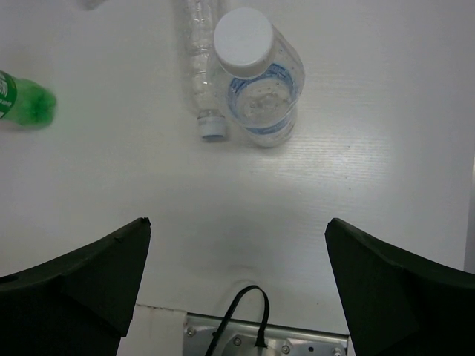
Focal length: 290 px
How far forward must the end effector still travel before its fingertips come level with the white cap at pixel [243, 42] (m)? Number only. -> 0.064
sideways move needed to align with the white cap at pixel [243, 42] (m)? Number only. Count left as positive. -> -0.003
